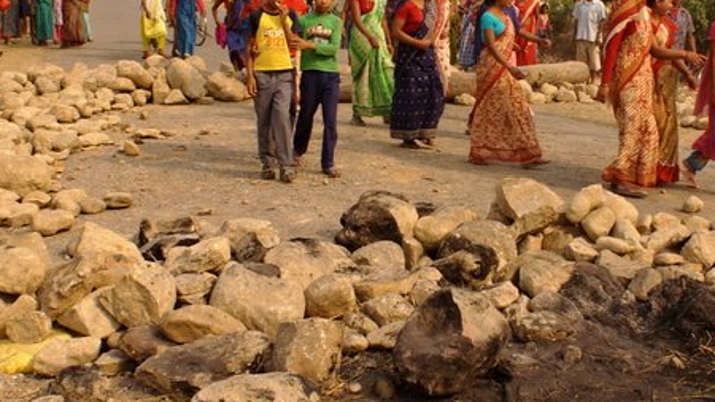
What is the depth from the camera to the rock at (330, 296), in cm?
431.2
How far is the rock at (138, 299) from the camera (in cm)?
407.0
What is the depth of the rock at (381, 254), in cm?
488.3
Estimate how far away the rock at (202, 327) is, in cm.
392.4
